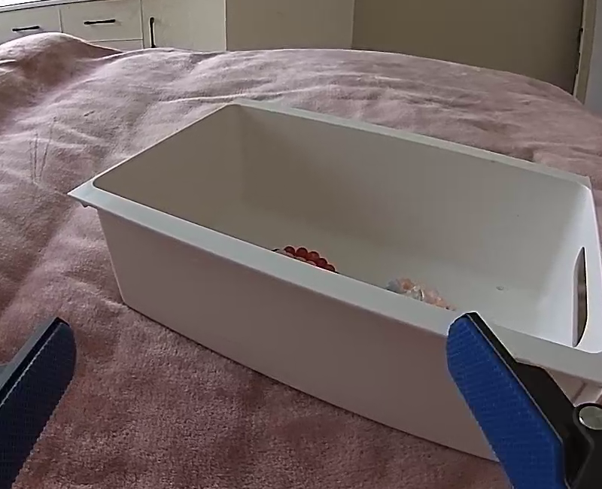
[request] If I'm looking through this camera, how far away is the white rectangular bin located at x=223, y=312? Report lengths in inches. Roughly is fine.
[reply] ~10 in
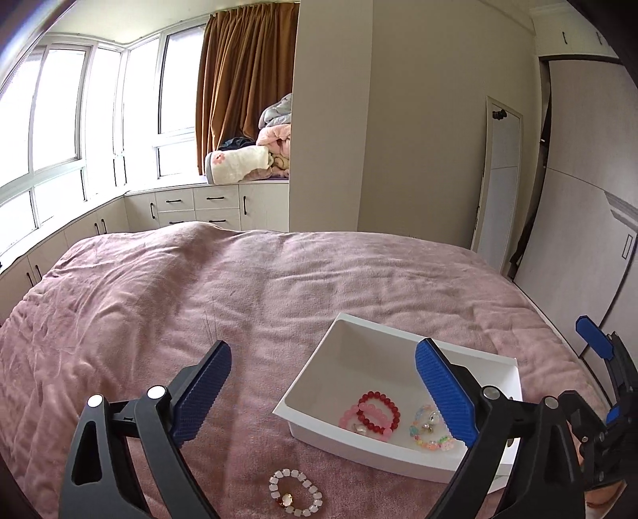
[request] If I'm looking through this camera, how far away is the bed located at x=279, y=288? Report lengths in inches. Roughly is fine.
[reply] ~22 in
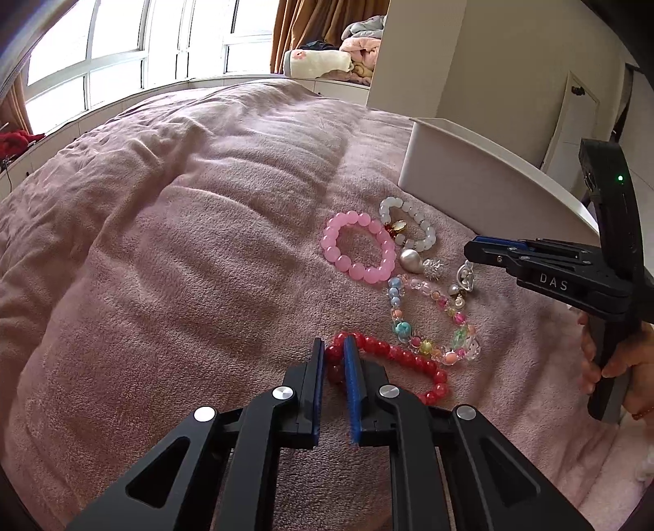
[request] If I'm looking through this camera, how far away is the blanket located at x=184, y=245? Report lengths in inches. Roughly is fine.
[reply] ~6 in
